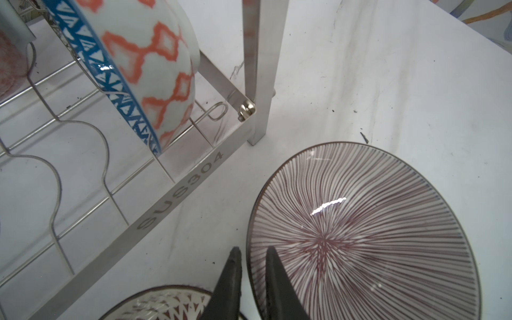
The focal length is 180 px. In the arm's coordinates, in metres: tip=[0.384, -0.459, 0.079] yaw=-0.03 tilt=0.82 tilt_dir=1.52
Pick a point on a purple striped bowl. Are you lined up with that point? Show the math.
Purple striped bowl: at (360, 235)
Where the gripper would land if it went straight down: (251, 258)
Offset right in the picture ≈ 0.080 m
Offset up in the picture ≈ 0.008 m
Picture right, in the arm's axes = (cos(yaw), sin(yaw)) = (cos(-0.03), sin(-0.03)) = (1.000, -0.030)
Picture up, in the arm's axes = (-sin(yaw), cos(yaw)) = (0.030, 1.000)
Move = offset right × picture right + offset up × picture up = 0.080 × (1.000, -0.030) + 0.008 × (0.030, 1.000) = (0.080, 0.006) m
New position = tip + move = (0.384, -0.459) + (0.080, 0.006) = (0.464, -0.453) m
Distance to move = √(0.080² + 0.006²) = 0.080 m
Lined up (within 0.02 m)? 0.080 ≥ 0.02, so no
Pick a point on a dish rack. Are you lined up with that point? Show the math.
Dish rack: at (180, 194)
Where the gripper would land if it went straight down: (251, 258)
Offset right in the picture ≈ -0.046 m
Offset up in the picture ≈ 0.034 m
Picture right, in the arm's axes = (cos(yaw), sin(yaw)) = (cos(-0.03), sin(-0.03)) = (1.000, -0.030)
Picture up, in the arm's axes = (-sin(yaw), cos(yaw)) = (0.030, 1.000)
Move = offset right × picture right + offset up × picture up = -0.046 × (1.000, -0.030) + 0.034 × (0.030, 1.000) = (-0.045, 0.035) m
New position = tip + move = (0.384, -0.459) + (-0.045, 0.035) = (0.339, -0.424) m
Distance to move = √((-0.045)² + 0.035²) = 0.057 m
Lined up (within 0.02 m)? 0.057 ≥ 0.02, so no
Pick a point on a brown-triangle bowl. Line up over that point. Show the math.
Brown-triangle bowl: at (160, 304)
Where the gripper would land if it went straight down: (251, 258)
Offset right in the picture ≈ -0.051 m
Offset up in the picture ≈ -0.025 m
Picture right, in the arm's axes = (cos(yaw), sin(yaw)) = (cos(-0.03), sin(-0.03)) = (1.000, -0.030)
Picture up, in the arm's axes = (-sin(yaw), cos(yaw)) = (0.030, 1.000)
Move = offset right × picture right + offset up × picture up = -0.051 × (1.000, -0.030) + (-0.025) × (0.030, 1.000) = (-0.052, -0.023) m
New position = tip + move = (0.384, -0.459) + (-0.052, -0.023) = (0.332, -0.482) m
Distance to move = √((-0.052)² + (-0.023)²) = 0.057 m
Lined up already (within 0.02 m)? 0.057 ≥ 0.02, so no
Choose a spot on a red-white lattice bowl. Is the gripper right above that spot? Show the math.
Red-white lattice bowl: at (155, 69)
Where the gripper would land if it went straight down: (251, 258)
Offset right in the picture ≈ -0.044 m
Offset up in the picture ≈ 0.078 m
Picture right, in the arm's axes = (cos(yaw), sin(yaw)) = (cos(-0.03), sin(-0.03)) = (1.000, -0.030)
Picture up, in the arm's axes = (-sin(yaw), cos(yaw)) = (0.030, 1.000)
Move = offset right × picture right + offset up × picture up = -0.044 × (1.000, -0.030) + 0.078 × (0.030, 1.000) = (-0.042, 0.079) m
New position = tip + move = (0.384, -0.459) + (-0.042, 0.079) = (0.342, -0.380) m
Distance to move = √((-0.042)² + 0.079²) = 0.089 m
Lined up (within 0.02 m)? 0.089 ≥ 0.02, so no
